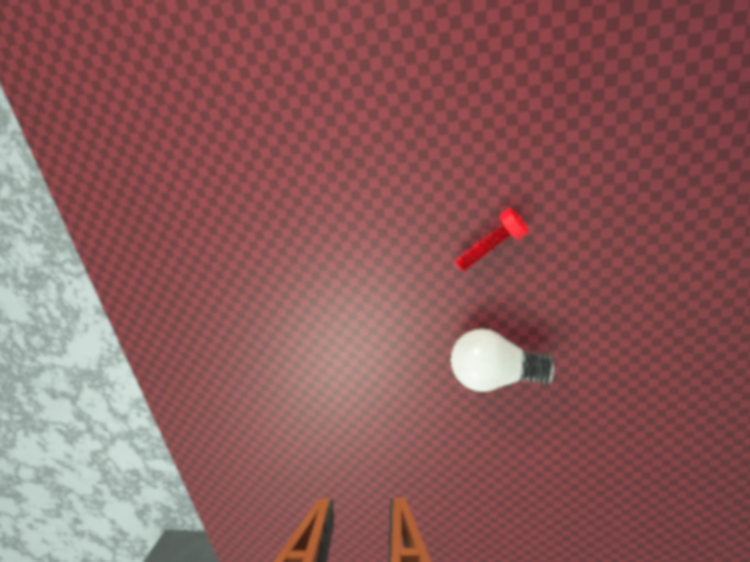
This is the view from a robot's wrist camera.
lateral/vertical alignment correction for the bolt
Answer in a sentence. Go 7.8cm right and 2.1cm up.
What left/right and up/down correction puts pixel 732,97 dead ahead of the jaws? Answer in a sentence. The move is 22.5cm right and 11.8cm up.
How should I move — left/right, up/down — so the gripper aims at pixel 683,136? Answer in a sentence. Move the gripper 20.1cm right and 9.5cm up.
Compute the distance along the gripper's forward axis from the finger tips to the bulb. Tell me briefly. Around 27.4cm forward.
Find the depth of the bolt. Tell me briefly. Roughly 38.2cm from the viewpoint.
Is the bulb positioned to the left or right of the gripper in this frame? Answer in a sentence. That's right.
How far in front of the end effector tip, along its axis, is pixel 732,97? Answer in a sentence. I'd say 25.5cm.
